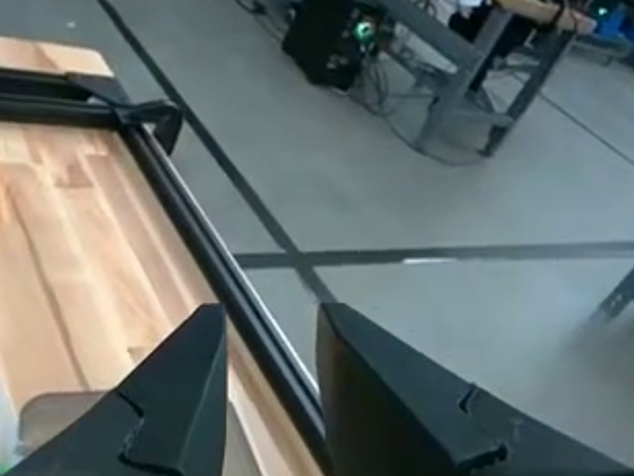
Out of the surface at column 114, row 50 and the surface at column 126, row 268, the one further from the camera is the surface at column 114, row 50.
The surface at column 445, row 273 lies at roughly 2.54 m from the camera.
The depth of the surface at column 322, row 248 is 2.30 m.
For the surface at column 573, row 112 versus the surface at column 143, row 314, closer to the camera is the surface at column 143, row 314.
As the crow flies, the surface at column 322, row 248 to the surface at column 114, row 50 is 1.31 m.
